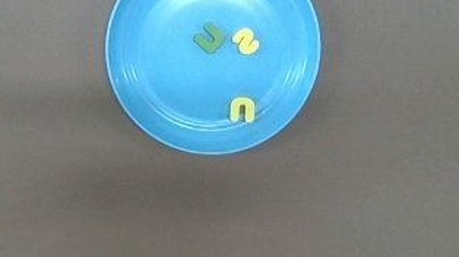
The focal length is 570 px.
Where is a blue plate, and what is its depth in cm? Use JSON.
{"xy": [215, 32], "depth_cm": 53.5}
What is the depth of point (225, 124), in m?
0.55
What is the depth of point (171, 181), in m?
0.57
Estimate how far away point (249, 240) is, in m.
0.59
